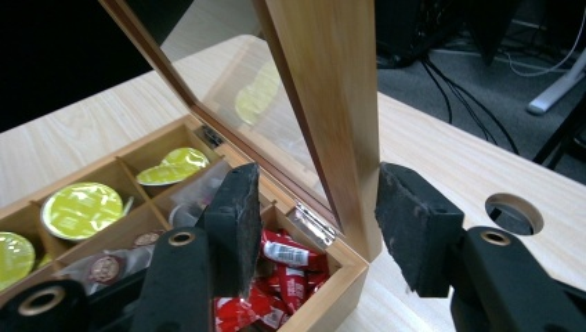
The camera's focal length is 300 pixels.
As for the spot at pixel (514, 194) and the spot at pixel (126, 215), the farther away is the spot at pixel (514, 194).
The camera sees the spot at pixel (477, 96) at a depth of 1.47 m.
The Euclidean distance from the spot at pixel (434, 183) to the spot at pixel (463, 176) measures 0.04 m.
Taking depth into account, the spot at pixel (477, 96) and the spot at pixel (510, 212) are 1.42 m apart.
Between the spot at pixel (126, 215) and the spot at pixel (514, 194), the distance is 0.37 m.
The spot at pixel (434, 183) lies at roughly 0.33 m from the camera.
